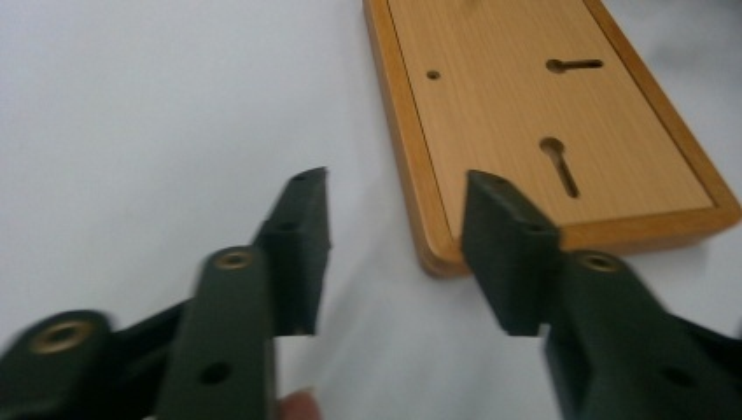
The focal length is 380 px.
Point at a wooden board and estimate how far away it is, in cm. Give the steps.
Pixel: (487, 109)
Opposite edges: (394, 140), (669, 104)
Apparent size = sqrt((669 - 394)**2 + (140 - 104)**2) = 277 px
Physical size ~ 12.0 cm
Distance from the camera = focal length * physical size / apparent size = 380 * 12.0 / 277 = 16.5 cm
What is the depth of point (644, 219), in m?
0.137
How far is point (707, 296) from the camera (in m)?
0.149
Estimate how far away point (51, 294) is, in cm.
13.8
